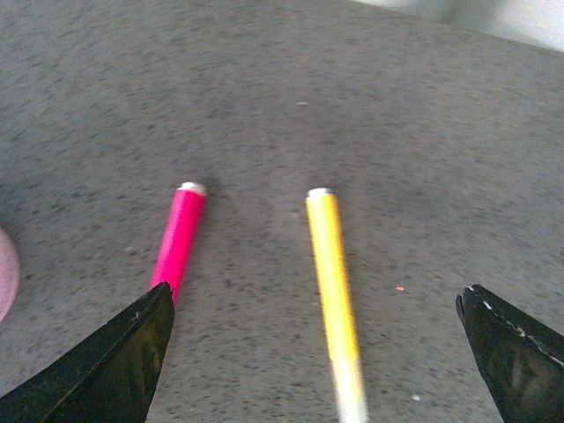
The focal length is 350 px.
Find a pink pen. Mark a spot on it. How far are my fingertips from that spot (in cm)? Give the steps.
Where the fingertips would meet: at (309, 294), depth ≈ 10.0 cm
Pink pen: at (189, 203), depth ≈ 20.3 cm
Forward = object depth - fingertip depth = 20.3 - 10.0 = 10.3 cm
Right of the fingertips ≈ -6.2 cm
Down from the fingertips ≈ -3.0 cm
Straight-line distance = √(forward² + right² + down²) = √(10.3² + (-6.2)² + (-3.0)²) = 12.4 cm
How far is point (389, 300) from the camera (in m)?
0.203
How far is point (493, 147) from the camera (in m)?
0.223
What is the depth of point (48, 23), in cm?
23.7
